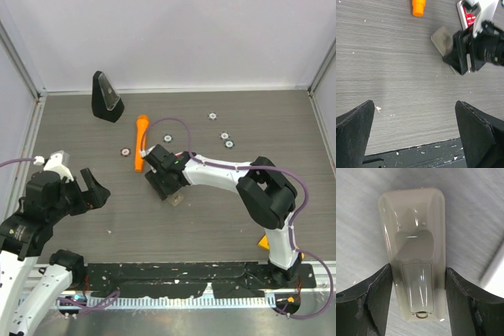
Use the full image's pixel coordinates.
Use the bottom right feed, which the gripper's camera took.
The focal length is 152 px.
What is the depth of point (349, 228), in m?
0.136
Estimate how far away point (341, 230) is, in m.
0.137
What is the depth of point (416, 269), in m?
0.131
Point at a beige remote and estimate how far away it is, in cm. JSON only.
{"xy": [413, 227], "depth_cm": 11.8}
